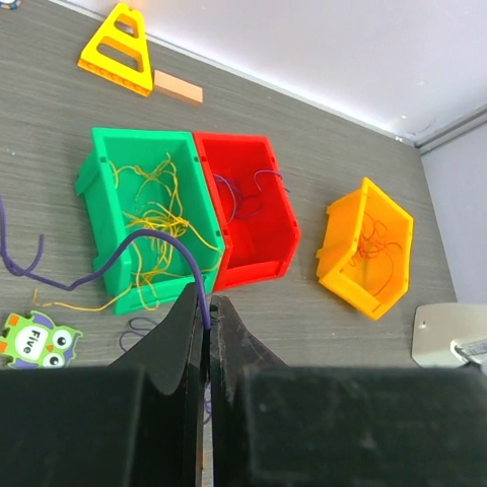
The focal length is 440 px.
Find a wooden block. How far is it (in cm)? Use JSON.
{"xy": [172, 86], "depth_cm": 60.4}
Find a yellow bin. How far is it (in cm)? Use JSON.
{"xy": [375, 244], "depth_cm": 72.2}
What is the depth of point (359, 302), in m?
0.643
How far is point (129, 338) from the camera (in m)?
0.465
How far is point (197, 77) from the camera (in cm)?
65.1
